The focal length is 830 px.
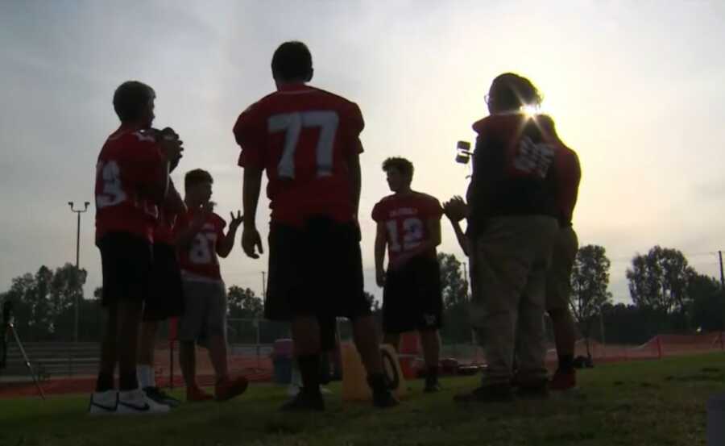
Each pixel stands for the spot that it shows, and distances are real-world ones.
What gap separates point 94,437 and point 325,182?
168cm

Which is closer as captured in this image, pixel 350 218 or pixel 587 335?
pixel 350 218

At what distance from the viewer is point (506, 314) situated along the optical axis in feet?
15.0

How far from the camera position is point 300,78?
15.0 ft

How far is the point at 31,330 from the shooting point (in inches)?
2100

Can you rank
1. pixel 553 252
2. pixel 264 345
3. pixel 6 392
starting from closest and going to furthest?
pixel 553 252, pixel 6 392, pixel 264 345

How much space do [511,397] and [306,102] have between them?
190cm

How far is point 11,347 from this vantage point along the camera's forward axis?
33.9m

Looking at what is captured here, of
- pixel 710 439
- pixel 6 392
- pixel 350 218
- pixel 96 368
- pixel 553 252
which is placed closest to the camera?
pixel 710 439

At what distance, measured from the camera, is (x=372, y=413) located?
391 cm

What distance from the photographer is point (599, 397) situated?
4473 mm

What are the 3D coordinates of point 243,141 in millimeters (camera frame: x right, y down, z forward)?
(-630, -431, 4391)

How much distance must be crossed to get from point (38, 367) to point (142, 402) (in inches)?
1008

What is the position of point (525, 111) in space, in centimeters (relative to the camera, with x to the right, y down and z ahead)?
(101, -69, 511)

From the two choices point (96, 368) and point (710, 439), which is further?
point (96, 368)

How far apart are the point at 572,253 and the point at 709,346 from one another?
33525 mm

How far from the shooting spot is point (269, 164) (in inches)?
172

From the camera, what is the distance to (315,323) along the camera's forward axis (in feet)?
13.7

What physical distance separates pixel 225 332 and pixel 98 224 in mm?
1910

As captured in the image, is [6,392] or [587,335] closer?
[6,392]

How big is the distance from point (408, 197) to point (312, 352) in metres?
3.30

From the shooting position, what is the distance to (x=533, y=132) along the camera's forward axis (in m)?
4.96

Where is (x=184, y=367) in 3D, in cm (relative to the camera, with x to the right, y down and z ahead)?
(-138, 112, 642)
